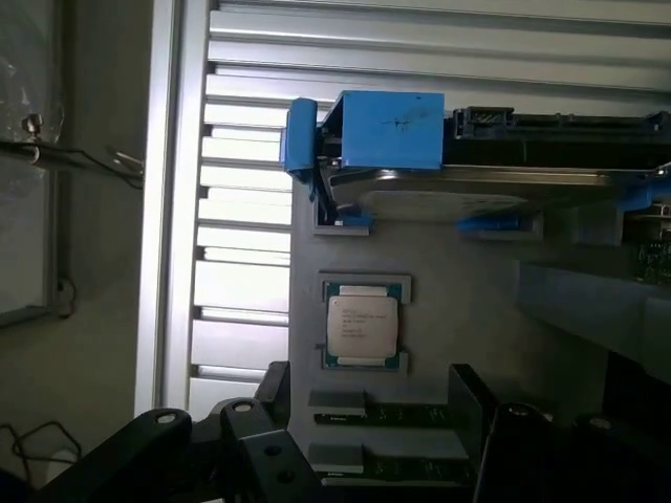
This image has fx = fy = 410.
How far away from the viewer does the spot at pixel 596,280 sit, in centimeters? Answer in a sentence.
In camera coordinates, the spot at pixel 596,280 has a depth of 17.5 centimeters.

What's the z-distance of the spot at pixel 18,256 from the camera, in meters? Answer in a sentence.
From the lens, the spot at pixel 18,256 is about 0.985 meters away.

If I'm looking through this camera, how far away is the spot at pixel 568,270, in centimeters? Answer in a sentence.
The spot at pixel 568,270 lies at roughly 20.1 centimeters from the camera.

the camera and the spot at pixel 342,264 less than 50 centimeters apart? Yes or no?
yes

